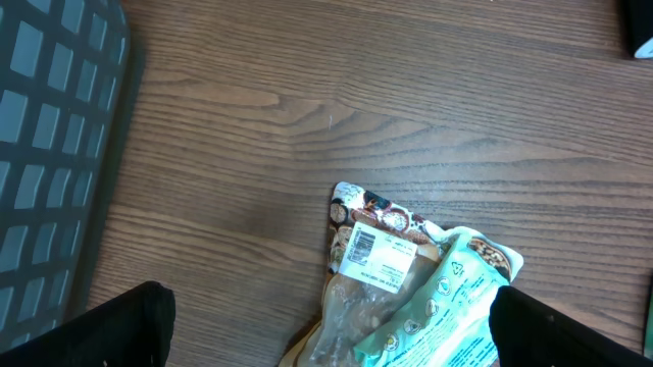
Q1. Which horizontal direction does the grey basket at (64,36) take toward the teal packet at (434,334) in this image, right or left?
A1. Right

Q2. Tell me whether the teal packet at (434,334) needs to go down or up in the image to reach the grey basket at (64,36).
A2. Up

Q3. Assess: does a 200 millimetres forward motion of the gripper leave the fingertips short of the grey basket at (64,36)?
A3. No

